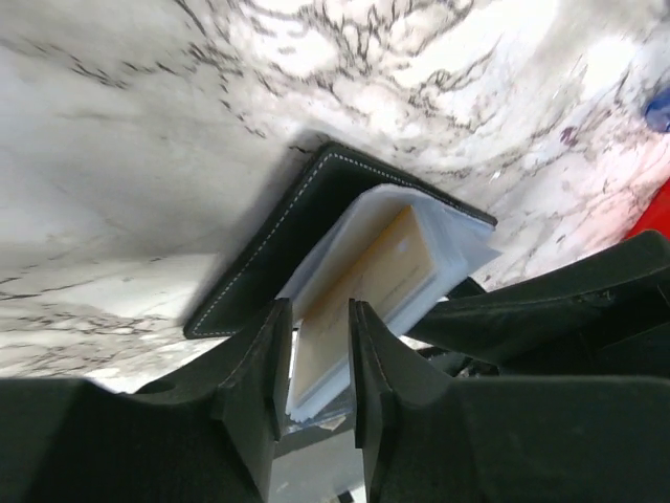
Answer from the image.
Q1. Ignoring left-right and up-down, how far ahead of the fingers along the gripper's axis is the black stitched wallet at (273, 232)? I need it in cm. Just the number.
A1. 2.1

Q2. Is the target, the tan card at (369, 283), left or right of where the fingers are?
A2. right

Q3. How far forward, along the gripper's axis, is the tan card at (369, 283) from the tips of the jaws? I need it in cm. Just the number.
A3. 1.4

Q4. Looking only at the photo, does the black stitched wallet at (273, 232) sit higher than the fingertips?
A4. yes

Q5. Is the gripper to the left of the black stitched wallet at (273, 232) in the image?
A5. no

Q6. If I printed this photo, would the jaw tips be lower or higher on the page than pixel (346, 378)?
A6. higher

